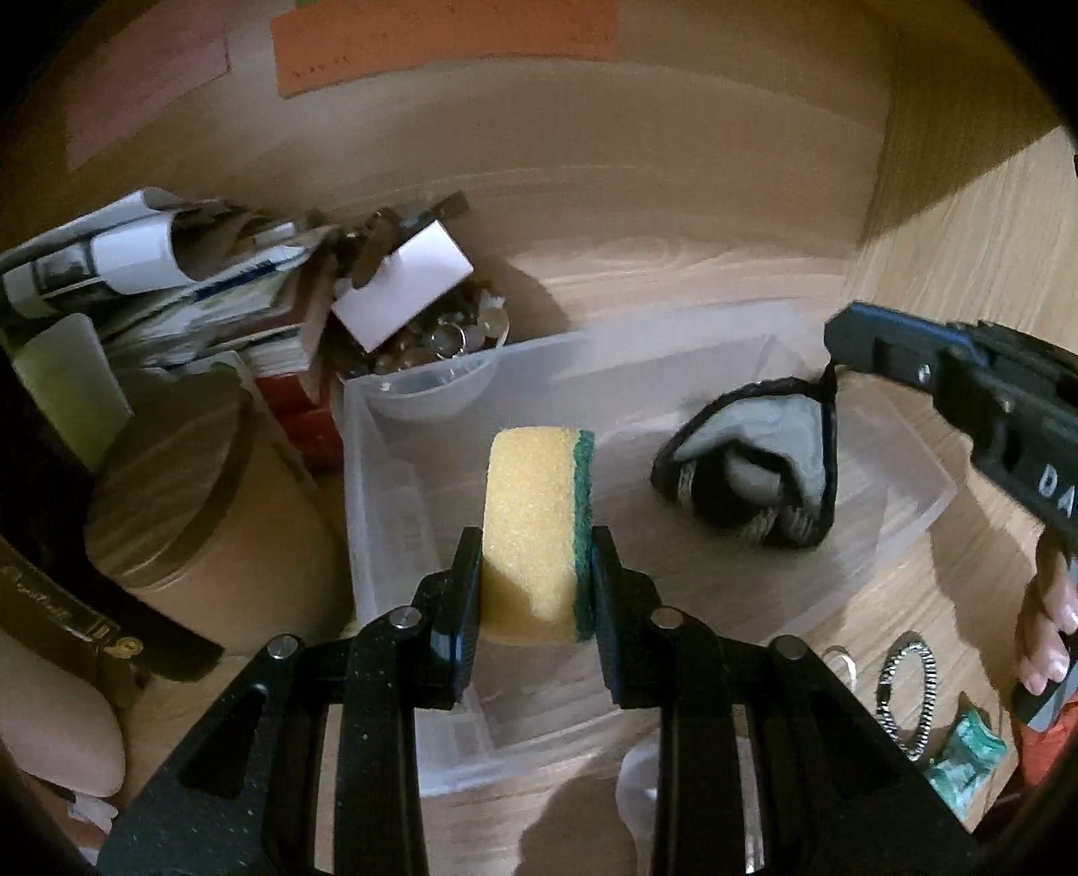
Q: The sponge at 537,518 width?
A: Around 0.028 meters
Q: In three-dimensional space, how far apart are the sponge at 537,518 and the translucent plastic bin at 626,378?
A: Around 0.136 meters
